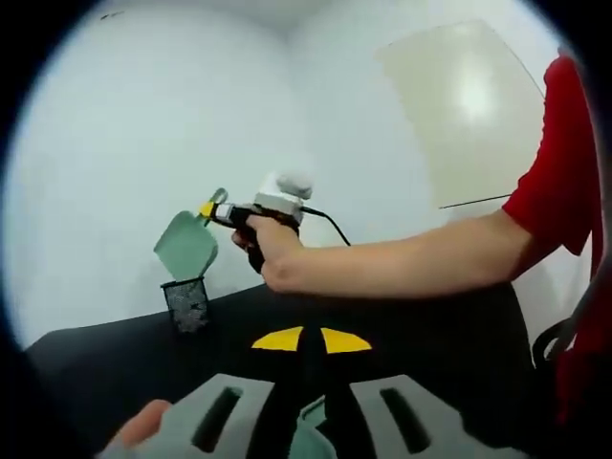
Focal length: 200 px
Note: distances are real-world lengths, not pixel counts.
A straight line from point (x=346, y=105) to point (x=204, y=374) would be 97.6 centimeters long.
The Euclidean distance from point (x=320, y=203) to point (x=455, y=290) measures 79.4 centimeters.
Between point (x=204, y=374) and point (x=210, y=339), the one more in the foreground is point (x=204, y=374).
The distance from the camera to point (x=342, y=217) is 85.2 centimeters.
Of point (x=345, y=182) and point (x=455, y=290), the one in front from the camera's view is point (x=455, y=290).
The distance of point (x=342, y=217) from point (x=210, y=339) is about 70.3 centimeters.
